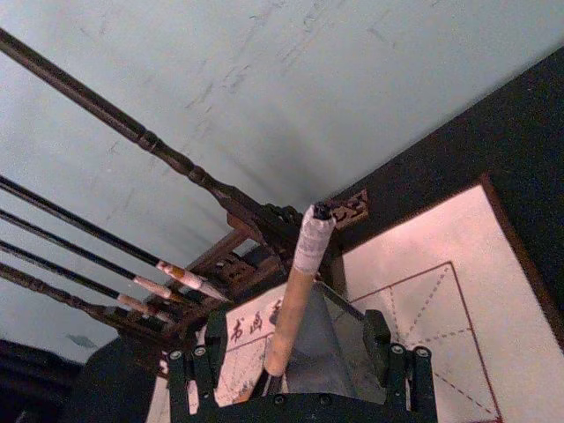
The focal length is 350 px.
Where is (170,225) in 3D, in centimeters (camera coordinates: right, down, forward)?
(-15.1, 1.9, 48.0)

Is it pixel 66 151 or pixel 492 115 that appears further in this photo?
pixel 66 151

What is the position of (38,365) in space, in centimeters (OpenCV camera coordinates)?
(-60.7, 38.6, 86.3)

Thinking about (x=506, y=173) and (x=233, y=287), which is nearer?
(x=506, y=173)

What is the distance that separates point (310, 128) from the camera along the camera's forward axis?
350mm

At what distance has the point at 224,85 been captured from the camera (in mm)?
323

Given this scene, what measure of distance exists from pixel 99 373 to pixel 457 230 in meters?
0.792

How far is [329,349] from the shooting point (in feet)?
0.678

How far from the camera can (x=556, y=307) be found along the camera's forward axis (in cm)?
18.3

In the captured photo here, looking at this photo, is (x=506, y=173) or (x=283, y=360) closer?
(x=283, y=360)

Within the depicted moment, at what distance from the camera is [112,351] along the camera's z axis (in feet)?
2.484

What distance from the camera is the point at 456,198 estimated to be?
267 mm

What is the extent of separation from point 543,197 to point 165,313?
1.164 feet

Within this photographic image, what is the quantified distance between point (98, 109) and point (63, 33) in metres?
0.140

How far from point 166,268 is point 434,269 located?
0.223 metres

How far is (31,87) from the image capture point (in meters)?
0.340

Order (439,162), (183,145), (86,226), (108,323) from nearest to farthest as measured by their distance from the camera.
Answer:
1. (86,226)
2. (439,162)
3. (183,145)
4. (108,323)

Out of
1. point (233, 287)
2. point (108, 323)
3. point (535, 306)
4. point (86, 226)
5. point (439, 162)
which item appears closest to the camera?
point (535, 306)

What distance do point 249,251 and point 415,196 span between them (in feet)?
0.836

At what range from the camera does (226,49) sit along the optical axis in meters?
0.299

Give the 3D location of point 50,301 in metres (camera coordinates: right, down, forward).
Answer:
(-0.454, 0.179, 0.681)

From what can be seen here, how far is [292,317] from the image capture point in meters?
0.190

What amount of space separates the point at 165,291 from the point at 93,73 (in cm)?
21.8
